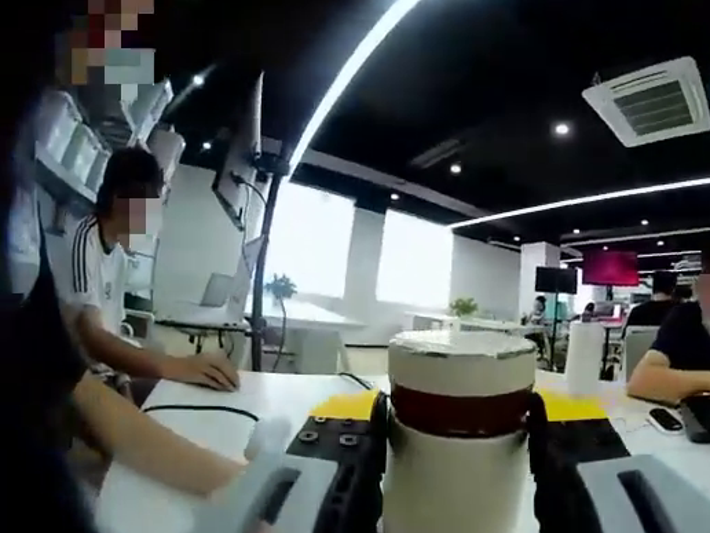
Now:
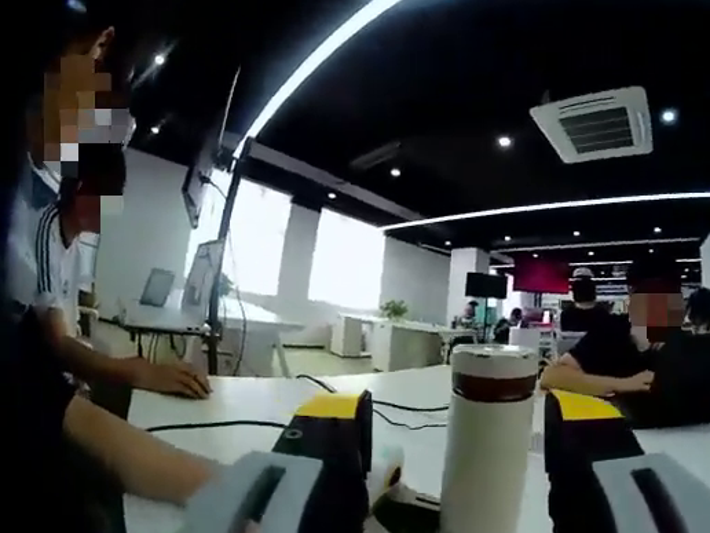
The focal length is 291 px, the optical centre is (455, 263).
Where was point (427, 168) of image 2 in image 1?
[487, 163]
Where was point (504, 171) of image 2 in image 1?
[564, 160]
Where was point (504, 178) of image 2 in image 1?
[567, 167]
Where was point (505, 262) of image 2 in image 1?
[575, 256]
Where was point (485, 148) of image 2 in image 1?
[542, 137]
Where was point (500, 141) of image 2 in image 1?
[557, 128]
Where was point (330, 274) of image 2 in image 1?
[399, 275]
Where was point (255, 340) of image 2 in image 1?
[317, 340]
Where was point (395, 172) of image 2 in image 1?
[455, 169]
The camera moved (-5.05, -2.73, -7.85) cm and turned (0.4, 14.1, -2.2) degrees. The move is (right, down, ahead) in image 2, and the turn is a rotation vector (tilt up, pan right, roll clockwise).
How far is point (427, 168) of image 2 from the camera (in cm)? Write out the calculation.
Match in image 1: (487, 163)
Lens distortion: small
Without the rotation = (487, 163) rotated by (-0.4, -14.1, 2.2) degrees = (419, 165)
Parallax in x = 419 - 427 = -8 px, too small to triangulate
Depth by eye ≈ 397.3 cm
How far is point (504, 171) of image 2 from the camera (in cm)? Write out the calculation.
Match in image 1: (564, 160)
Lens distortion: too large to triangulate
Depth by eye ≈ 380.3 cm
